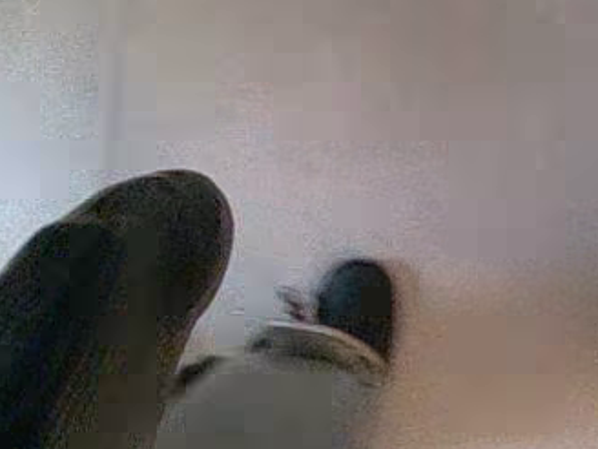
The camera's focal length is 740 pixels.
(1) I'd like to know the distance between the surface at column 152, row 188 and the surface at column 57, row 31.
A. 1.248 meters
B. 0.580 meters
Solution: B
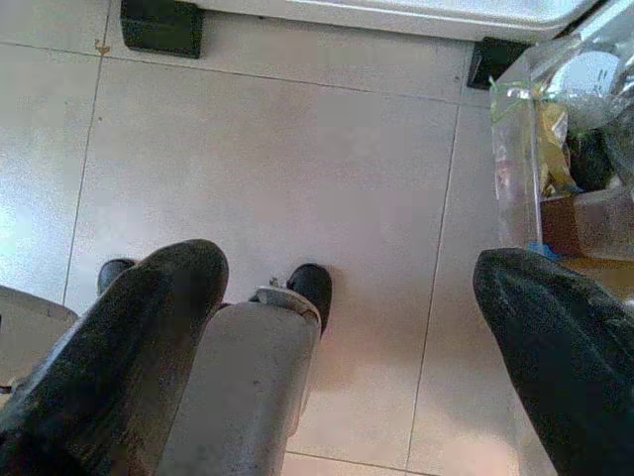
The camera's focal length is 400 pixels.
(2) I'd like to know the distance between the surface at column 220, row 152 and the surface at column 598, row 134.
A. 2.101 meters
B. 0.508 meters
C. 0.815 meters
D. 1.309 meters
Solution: B
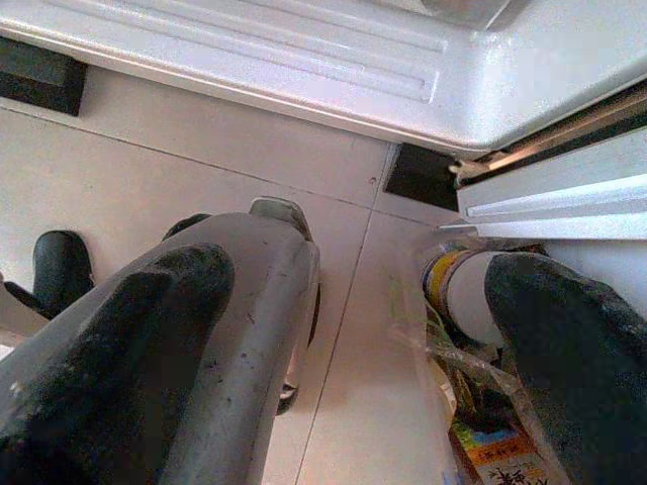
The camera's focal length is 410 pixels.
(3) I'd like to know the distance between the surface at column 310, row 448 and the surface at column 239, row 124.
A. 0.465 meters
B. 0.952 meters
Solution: A
